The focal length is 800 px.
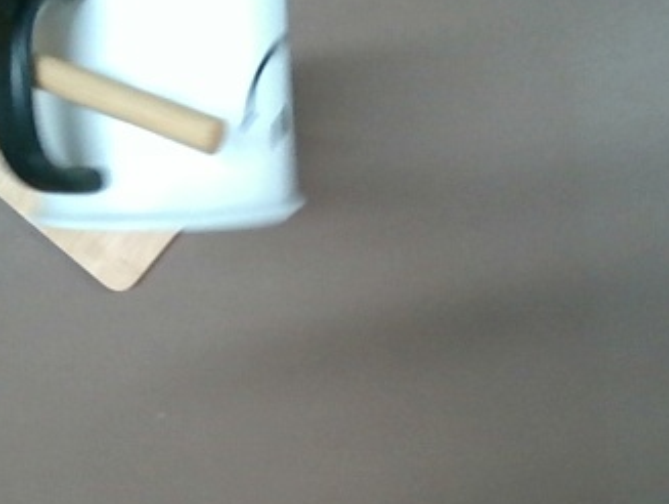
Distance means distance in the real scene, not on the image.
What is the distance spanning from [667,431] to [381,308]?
0.223 m

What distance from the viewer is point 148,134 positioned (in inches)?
8.97

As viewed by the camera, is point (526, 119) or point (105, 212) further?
point (526, 119)

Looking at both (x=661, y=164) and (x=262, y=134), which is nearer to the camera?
(x=262, y=134)

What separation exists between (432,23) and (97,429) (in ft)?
1.160

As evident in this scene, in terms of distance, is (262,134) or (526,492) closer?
(262,134)

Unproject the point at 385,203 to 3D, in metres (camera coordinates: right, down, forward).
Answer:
(0.033, -0.031, 0.544)

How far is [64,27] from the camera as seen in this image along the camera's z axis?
227 mm

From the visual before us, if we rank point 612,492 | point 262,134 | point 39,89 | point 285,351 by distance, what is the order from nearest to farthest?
point 39,89 → point 262,134 → point 285,351 → point 612,492

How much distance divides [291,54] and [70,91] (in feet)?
1.099

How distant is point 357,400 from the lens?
21.67 inches

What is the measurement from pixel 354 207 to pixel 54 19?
1.086ft

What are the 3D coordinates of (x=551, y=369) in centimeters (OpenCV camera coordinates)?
(14.9, 8.3, 56.5)

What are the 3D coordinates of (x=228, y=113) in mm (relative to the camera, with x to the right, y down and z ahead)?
(-32, -41, 238)

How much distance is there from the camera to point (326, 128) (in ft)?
1.757

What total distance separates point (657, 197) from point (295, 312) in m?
0.257

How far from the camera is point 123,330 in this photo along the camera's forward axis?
0.528 meters

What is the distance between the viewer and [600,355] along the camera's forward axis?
569mm

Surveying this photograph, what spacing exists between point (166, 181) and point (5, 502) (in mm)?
396

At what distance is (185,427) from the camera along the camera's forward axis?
537mm

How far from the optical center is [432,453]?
55.9cm

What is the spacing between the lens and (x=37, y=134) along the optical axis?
212 millimetres

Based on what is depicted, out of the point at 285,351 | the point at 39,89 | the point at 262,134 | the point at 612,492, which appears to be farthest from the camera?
the point at 612,492
